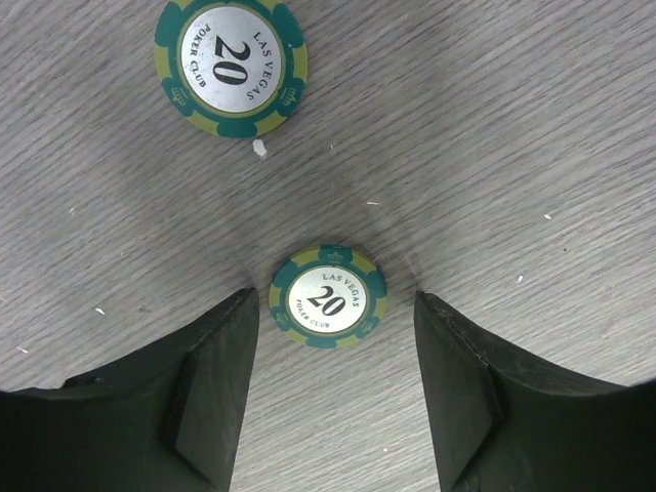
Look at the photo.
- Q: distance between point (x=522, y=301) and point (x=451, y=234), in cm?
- roughly 3.9cm
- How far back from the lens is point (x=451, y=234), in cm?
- roughly 14.3cm
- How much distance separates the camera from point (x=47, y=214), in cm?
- roughly 13.8cm
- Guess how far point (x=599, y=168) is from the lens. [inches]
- roughly 5.3in
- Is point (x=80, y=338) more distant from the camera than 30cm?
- no
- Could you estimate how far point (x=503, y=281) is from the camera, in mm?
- roughly 151mm
